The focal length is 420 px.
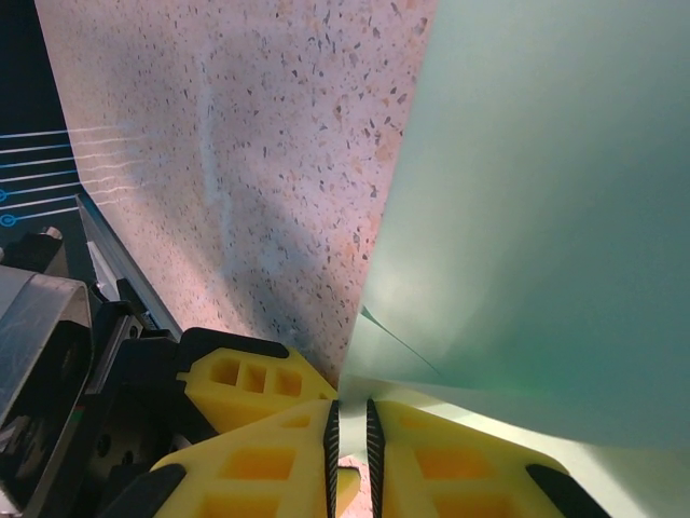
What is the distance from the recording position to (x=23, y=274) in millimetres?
90

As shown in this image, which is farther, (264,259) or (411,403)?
(264,259)

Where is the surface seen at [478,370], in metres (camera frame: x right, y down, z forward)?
(0.033, 0.027, 0.105)

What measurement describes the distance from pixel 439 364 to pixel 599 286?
0.049 meters

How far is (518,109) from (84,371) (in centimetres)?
14.8

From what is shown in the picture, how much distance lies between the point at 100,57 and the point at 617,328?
0.354m

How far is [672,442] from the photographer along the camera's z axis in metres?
0.076

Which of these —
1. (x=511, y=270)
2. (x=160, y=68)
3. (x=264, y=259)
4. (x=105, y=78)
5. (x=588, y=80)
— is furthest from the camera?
(x=105, y=78)

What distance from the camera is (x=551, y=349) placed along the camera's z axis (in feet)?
0.290

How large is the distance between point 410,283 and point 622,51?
0.069 m

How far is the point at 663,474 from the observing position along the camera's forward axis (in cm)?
7.9

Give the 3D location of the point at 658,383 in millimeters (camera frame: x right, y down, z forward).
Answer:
(56, 22, 75)

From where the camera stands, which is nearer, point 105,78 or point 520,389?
point 520,389

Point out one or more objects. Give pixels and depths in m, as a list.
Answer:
- paper (539, 216): 0.082 m

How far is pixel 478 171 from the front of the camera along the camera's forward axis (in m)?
0.090

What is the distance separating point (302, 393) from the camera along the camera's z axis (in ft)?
0.492

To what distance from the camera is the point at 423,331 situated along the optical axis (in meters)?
0.116

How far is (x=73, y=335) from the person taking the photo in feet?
0.380
